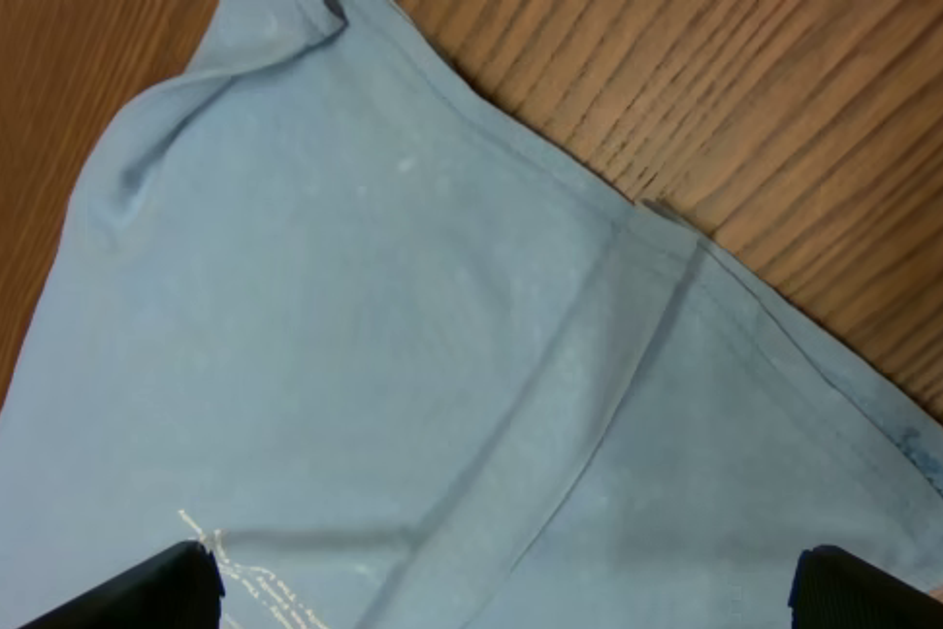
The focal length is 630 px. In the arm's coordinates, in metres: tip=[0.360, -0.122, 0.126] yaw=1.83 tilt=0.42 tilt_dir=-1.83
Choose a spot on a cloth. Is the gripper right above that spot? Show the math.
Cloth: at (400, 369)
Spot straight below the gripper: (645, 367)
Error right in the image ≈ -0.098 m
Error up in the image ≈ -0.011 m
Image right, in the arm's axes = (cos(yaw), sin(yaw)) = (cos(1.83), sin(1.83)) = (-0.256, 0.967)
Image up, in the arm's axes = (-sin(yaw), cos(yaw)) = (-0.967, -0.256)
Move = error right × image right + error up × image up = -0.098 × (-0.256, 0.967) + (-0.011) × (-0.967, -0.256) = (0.036, -0.092) m
Target = tip + move = (0.360, -0.122) + (0.036, -0.092) = (0.396, -0.214) m
Length of the move = √(0.036² + (-0.092)²) = 0.099 m
Lined up (within 0.02 m)? 0.099 ≥ 0.02, so no
